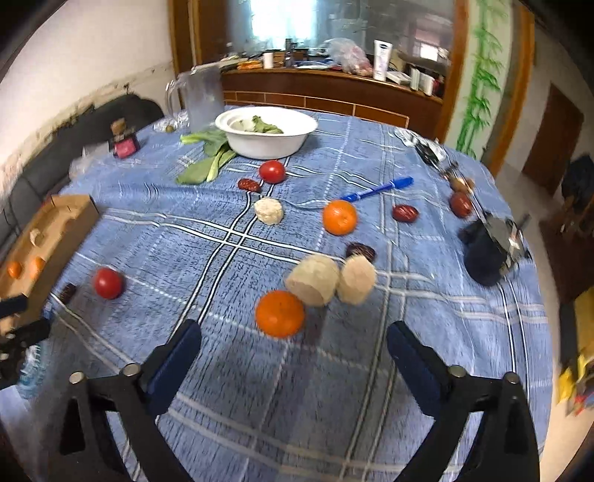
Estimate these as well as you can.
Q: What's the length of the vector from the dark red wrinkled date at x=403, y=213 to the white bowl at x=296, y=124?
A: The direct distance between the dark red wrinkled date at x=403, y=213 and the white bowl at x=296, y=124 works out to 22.6 centimeters.
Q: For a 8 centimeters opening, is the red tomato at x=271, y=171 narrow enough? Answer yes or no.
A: Yes.
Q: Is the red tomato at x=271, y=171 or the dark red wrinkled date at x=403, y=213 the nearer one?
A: Comparing how far the red tomato at x=271, y=171 and the dark red wrinkled date at x=403, y=213 are from the camera, the nearer is the dark red wrinkled date.
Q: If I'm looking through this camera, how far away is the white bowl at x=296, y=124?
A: The depth of the white bowl at x=296, y=124 is 32.6 centimeters.
